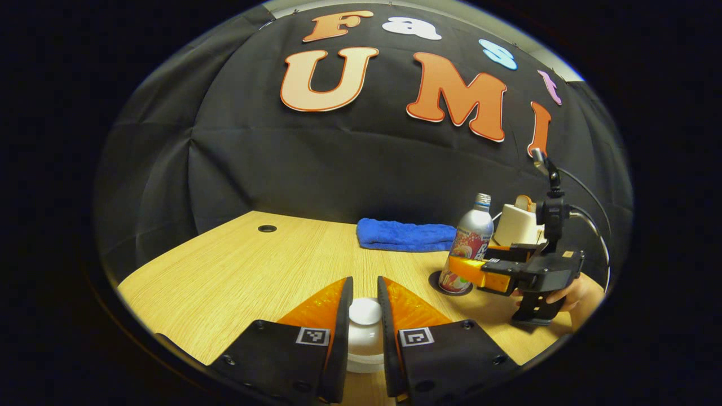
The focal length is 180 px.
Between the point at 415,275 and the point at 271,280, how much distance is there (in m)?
0.27

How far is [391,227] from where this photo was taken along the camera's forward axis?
0.51m

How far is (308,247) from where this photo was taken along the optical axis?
0.41m

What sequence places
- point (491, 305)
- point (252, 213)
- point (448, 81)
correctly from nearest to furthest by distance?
1. point (491, 305)
2. point (448, 81)
3. point (252, 213)

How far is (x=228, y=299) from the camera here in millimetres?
174

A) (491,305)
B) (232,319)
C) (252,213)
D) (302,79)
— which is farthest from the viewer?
(252,213)

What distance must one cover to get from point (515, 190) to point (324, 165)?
727mm

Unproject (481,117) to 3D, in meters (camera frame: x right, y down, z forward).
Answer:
(0.396, -0.332, 0.428)

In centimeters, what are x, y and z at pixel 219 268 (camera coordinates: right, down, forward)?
(-26.6, 13.1, 24.0)

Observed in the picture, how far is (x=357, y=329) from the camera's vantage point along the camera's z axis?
3.39 inches

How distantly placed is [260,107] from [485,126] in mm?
767

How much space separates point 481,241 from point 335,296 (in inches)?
8.72

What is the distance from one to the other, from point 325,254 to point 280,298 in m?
0.18

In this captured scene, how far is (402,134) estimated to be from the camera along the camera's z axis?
491 millimetres

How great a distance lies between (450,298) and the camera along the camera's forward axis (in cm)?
24.5

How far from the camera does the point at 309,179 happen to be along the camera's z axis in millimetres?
548

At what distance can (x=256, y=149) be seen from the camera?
509mm

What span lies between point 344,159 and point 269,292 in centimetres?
44.5

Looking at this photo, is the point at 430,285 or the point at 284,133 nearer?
the point at 430,285

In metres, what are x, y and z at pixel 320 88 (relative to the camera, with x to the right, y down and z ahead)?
(-0.131, -0.428, 0.450)

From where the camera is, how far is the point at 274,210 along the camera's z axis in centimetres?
60.2

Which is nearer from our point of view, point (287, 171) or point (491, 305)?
point (491, 305)

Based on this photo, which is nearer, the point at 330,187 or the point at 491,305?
the point at 491,305
